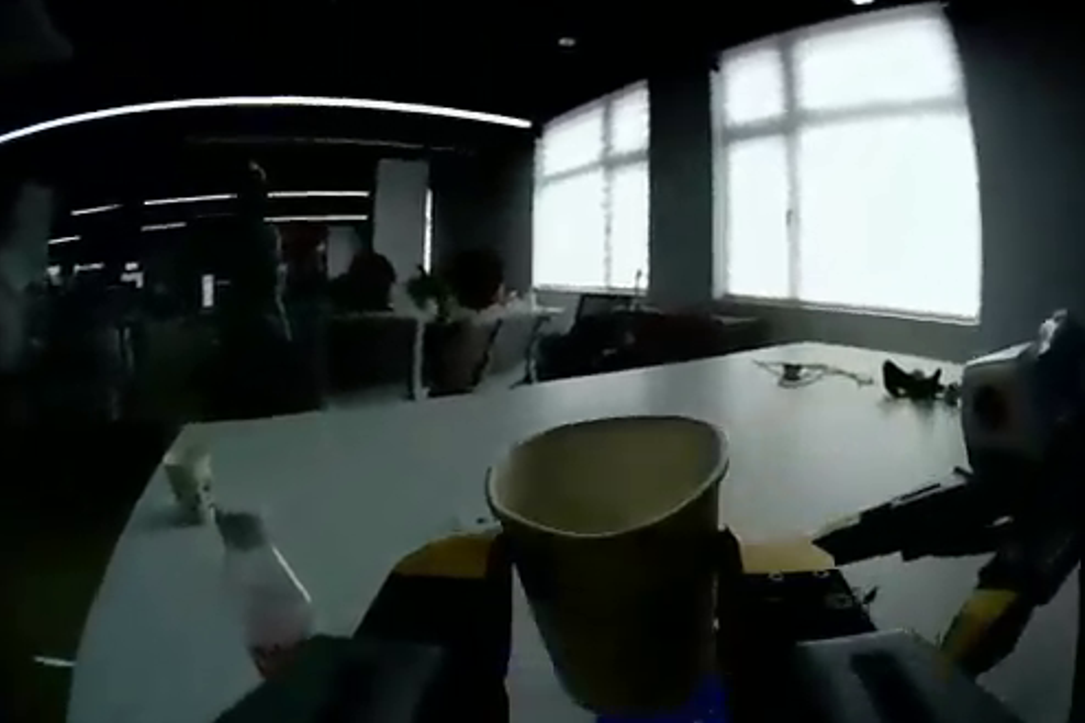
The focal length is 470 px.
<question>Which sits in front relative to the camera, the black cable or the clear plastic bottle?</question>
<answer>the clear plastic bottle</answer>
